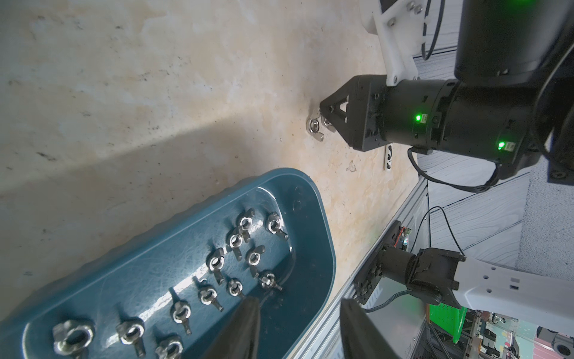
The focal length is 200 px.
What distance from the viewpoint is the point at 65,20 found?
0.405 ft

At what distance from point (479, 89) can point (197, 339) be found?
0.31 meters

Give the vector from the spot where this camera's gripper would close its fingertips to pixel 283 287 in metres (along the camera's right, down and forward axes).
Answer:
(-0.010, 0.064, 0.149)

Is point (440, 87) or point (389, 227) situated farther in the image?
point (389, 227)

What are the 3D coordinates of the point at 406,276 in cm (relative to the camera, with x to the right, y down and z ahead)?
(22.0, 16.1, 38.7)

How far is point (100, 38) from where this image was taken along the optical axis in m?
0.13

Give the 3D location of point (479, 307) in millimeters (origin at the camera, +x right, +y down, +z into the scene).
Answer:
(286, 172, 305)

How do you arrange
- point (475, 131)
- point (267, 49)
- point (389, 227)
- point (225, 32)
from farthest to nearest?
1. point (389, 227)
2. point (267, 49)
3. point (225, 32)
4. point (475, 131)

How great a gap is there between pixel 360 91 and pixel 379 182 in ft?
0.88

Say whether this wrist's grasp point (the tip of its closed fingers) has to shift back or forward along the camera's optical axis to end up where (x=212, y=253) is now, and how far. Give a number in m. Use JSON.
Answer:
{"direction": "forward", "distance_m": 0.102}

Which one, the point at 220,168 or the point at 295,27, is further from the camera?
the point at 295,27

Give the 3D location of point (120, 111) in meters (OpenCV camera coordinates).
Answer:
(-0.123, -0.051, 0.144)

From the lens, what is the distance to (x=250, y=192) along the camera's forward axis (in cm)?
21.4

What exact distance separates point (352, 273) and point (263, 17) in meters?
0.39

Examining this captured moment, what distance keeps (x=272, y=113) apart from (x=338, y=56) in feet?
0.48

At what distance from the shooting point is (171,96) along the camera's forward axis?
0.535 feet

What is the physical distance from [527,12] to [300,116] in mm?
189

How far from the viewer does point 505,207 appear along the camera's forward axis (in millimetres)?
525

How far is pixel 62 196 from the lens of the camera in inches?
5.15

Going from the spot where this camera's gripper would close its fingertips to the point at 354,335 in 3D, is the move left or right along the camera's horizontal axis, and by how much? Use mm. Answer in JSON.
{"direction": "right", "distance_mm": 22}

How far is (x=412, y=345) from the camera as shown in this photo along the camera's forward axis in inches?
27.87

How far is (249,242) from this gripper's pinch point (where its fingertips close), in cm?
13.4

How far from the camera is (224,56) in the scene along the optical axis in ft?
0.61

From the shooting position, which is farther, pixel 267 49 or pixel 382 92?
pixel 267 49

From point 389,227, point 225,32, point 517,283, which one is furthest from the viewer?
point 389,227

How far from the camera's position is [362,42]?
32.3 centimetres

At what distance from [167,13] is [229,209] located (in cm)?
15.8
